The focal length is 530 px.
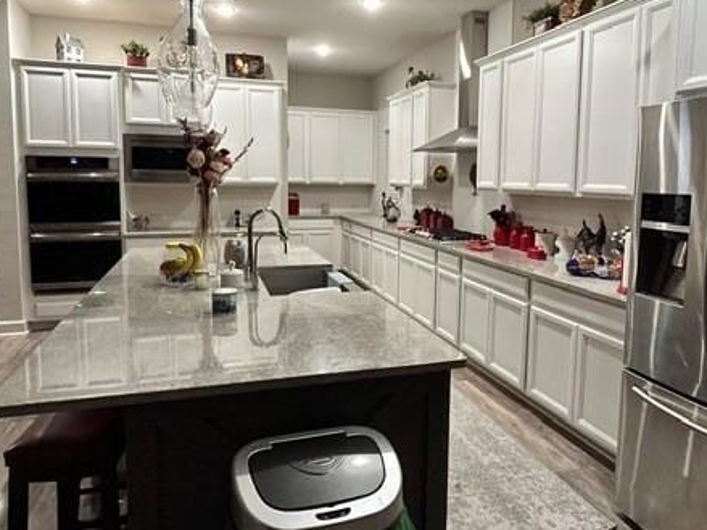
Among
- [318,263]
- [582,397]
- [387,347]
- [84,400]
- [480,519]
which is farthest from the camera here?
[318,263]

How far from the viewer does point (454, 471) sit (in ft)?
8.81

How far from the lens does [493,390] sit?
369 centimetres

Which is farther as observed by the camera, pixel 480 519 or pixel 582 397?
pixel 582 397

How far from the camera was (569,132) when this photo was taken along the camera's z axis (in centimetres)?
316

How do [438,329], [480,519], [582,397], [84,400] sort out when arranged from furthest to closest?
[438,329]
[582,397]
[480,519]
[84,400]

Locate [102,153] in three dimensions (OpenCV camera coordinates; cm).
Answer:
(-229, -102, 492)

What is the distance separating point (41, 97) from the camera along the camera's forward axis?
184 inches

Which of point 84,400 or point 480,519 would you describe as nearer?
point 84,400

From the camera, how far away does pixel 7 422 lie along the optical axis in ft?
10.9

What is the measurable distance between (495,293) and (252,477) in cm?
244

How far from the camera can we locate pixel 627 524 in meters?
2.29

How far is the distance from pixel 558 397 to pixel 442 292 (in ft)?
4.86

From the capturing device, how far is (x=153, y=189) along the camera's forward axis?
5.36m

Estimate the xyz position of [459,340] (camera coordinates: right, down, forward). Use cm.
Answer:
(80, 56, 403)

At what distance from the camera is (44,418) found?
192cm

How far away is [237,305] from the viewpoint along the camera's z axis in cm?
226

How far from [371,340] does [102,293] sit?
1413 millimetres

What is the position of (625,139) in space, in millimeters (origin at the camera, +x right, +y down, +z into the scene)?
(1461, -674, 2758)

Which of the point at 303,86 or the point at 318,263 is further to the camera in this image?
the point at 303,86

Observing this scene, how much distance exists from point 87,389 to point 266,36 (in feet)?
16.0

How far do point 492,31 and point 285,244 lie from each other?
2.71m

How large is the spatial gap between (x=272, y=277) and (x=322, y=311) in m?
1.26
